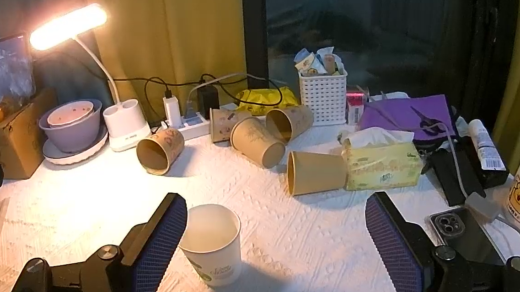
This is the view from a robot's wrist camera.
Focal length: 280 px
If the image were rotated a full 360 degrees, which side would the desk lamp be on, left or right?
left
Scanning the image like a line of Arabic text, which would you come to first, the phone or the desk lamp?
the phone
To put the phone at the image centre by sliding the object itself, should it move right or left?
left
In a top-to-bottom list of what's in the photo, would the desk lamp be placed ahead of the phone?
yes
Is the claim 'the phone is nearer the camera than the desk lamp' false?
no
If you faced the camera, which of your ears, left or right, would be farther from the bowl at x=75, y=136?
left
